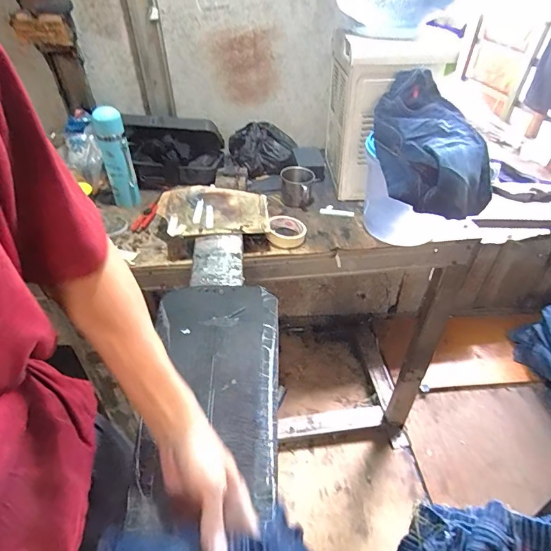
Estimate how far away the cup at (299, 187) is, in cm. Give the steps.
Opposite edges: (297, 166), (297, 207)
True size ~ 10.4 cm
Size in pixels = 207 - 166 = 41 px
Focal length ~ 400 px
Distance = focal length * true size / size in pixels = 400 * 10.4 / 41 = 101.5 cm
